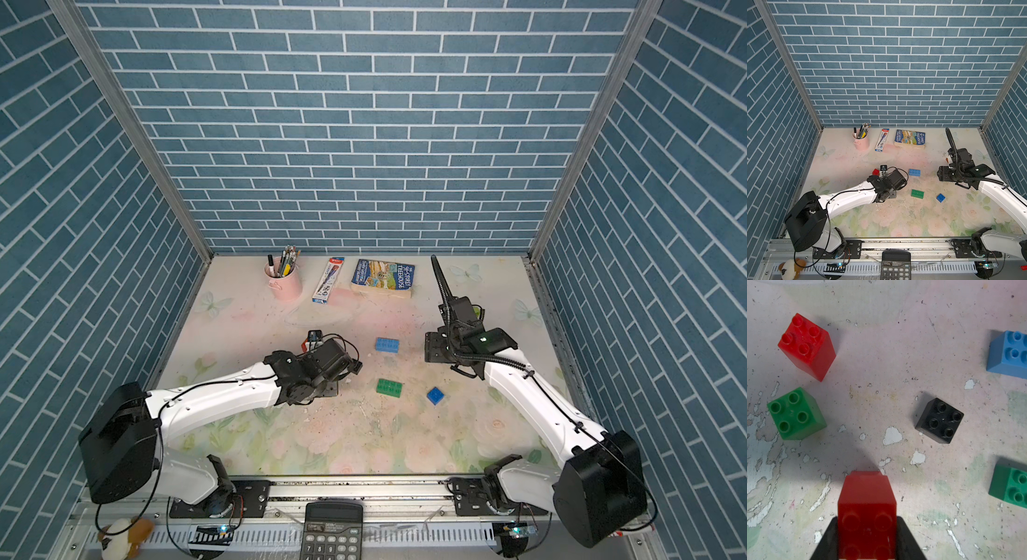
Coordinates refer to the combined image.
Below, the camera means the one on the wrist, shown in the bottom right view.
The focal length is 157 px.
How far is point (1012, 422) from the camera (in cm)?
17.0
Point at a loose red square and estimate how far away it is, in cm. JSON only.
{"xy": [807, 345], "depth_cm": 12.8}
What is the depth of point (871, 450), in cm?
16.7
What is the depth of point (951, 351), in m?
0.17
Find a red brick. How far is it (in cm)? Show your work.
Location: (867, 510)
Endpoints: (838, 515), (896, 515)
Apparent size = 896 − 838 = 58 px
Real size ≈ 3.1 cm
Depth = focal length × real size / apparent size = 157 × 3.1 / 58 = 8.4 cm
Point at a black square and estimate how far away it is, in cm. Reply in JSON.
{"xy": [940, 420], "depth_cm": 14.9}
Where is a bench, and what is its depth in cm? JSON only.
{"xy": [866, 389], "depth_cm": 16.9}
